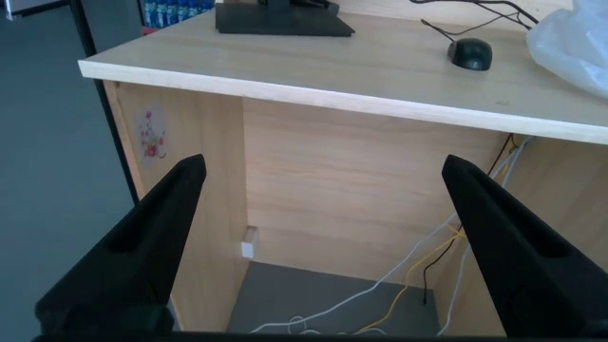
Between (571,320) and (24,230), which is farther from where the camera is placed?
(24,230)

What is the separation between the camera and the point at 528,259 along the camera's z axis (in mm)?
81

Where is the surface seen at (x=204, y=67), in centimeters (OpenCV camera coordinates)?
(-10.2, -11.7, 32.9)

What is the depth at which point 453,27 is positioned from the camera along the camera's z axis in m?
0.64

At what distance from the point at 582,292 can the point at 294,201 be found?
94.6cm

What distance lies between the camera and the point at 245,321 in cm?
106.0

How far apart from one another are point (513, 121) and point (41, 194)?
1868 millimetres

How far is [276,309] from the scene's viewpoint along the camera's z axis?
109.8 centimetres

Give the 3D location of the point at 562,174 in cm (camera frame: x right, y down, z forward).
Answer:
(54.7, -0.7, 63.6)

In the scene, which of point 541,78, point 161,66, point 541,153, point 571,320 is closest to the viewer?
point 571,320

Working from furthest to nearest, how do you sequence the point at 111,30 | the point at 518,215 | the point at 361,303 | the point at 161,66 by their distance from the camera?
1. the point at 111,30
2. the point at 361,303
3. the point at 161,66
4. the point at 518,215

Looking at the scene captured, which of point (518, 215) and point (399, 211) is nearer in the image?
point (518, 215)

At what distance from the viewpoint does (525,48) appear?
532 millimetres

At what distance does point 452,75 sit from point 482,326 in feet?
2.55

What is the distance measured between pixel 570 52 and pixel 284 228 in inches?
34.75

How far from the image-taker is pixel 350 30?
0.51 m

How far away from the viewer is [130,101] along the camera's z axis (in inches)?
15.53

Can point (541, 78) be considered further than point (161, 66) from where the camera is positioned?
Yes

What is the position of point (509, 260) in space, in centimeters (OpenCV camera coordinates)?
(6.1, 2.4, 8.9)

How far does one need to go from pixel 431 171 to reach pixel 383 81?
0.62 meters

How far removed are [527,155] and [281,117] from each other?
617mm

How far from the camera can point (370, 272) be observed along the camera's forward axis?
117.6 cm

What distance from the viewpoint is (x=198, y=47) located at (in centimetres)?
39.2
